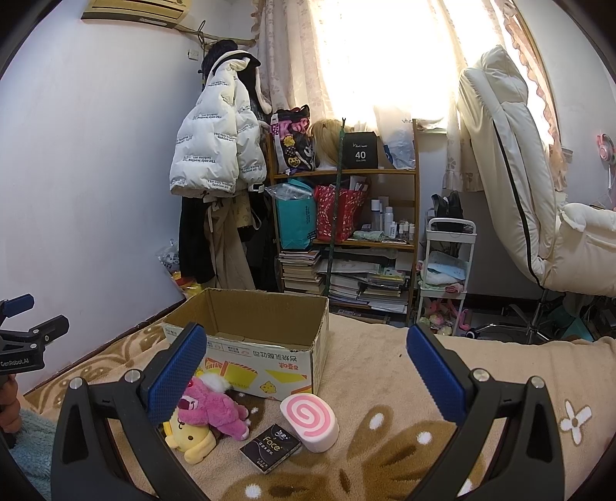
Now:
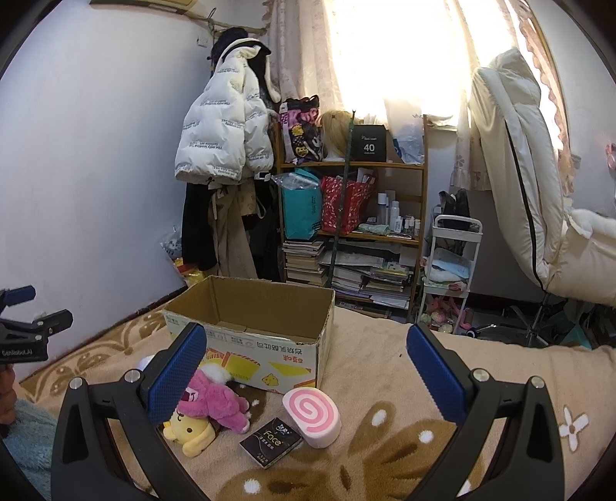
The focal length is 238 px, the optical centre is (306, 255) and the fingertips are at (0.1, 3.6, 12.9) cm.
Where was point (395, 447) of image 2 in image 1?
[394, 449]
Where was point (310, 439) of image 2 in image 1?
[309, 444]
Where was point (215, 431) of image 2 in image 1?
[215, 438]
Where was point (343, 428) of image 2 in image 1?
[341, 432]
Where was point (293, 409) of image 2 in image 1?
[291, 415]
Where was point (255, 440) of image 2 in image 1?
[254, 446]
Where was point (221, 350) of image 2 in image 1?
[219, 360]
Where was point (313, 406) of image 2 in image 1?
[310, 411]
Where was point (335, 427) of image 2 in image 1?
[332, 431]
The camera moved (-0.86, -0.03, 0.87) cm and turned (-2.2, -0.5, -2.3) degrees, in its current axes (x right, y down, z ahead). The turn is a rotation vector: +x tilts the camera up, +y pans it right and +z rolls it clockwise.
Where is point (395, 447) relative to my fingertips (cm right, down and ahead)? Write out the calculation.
Same point in image 1: (394, 449)
Lens distortion: too large to triangulate
Estimated depth ~ 21.2 cm
Right of the camera ~ 11.2 cm
Down from the camera ~ 24.2 cm
Offset = (right, down, depth) - fingertips = (11.2, 24.2, 21.2) - (0.1, 3.6, 12.9) = (11.1, 20.6, 8.3) cm
If I closed now, would that point be between the fingertips? no
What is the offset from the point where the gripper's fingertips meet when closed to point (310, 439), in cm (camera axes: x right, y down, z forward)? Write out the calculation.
Same point in image 1: (309, 444)
Lens distortion: too large to triangulate
Estimated depth ~ 21.1 cm
Right of the camera ~ 0.5 cm
Down from the camera ~ 20.9 cm
Offset = (right, down, depth) - fingertips = (0.5, 20.9, 21.1) - (0.1, 3.6, 12.9) = (0.4, 17.3, 8.2) cm
If I closed now, would that point be between the fingertips? no
